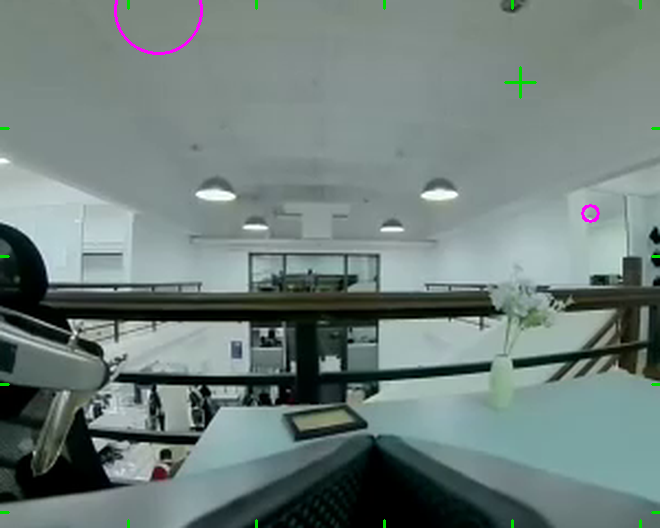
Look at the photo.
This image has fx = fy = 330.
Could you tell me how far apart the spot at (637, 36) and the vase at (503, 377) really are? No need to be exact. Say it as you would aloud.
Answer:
Three hundred fifty-one centimetres.
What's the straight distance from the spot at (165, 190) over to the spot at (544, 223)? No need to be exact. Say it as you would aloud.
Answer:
Six hundred centimetres.
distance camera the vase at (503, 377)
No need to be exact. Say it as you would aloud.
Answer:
Sixty-five centimetres.
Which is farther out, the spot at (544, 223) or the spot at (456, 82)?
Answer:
The spot at (544, 223).
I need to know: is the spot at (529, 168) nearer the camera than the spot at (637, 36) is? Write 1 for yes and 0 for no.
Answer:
0
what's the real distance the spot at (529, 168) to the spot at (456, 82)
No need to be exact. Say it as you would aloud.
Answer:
One hundred forty-three centimetres.
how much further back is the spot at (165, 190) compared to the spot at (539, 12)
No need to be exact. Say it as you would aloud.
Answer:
Three hundred thirty-eight centimetres.
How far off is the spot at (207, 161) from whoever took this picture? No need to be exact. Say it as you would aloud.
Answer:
Five hundred six centimetres.
